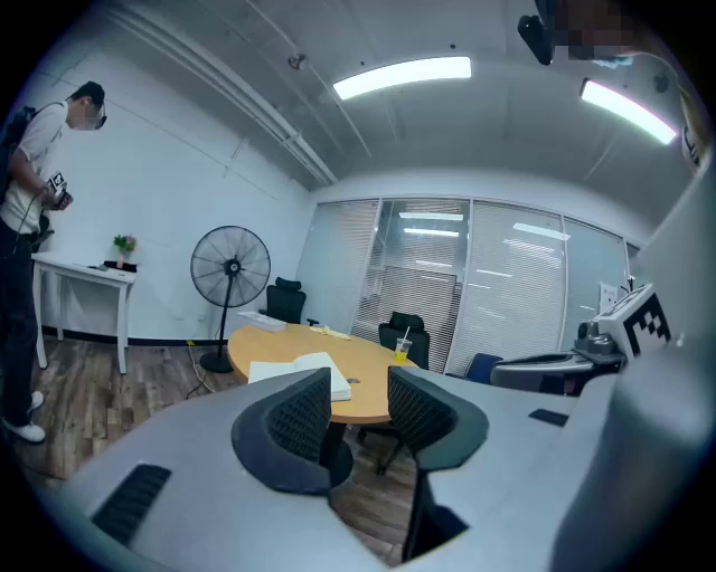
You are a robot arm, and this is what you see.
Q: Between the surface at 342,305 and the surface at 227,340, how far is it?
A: approximately 1.55 m
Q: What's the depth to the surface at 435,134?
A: approximately 1.82 m
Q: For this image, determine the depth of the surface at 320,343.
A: approximately 0.92 m
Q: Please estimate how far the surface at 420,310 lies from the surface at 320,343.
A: approximately 1.11 m
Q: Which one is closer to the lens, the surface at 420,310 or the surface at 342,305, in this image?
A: the surface at 420,310
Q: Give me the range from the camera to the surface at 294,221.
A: approximately 2.48 m
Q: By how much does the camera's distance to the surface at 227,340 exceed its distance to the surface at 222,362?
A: approximately 0.40 m
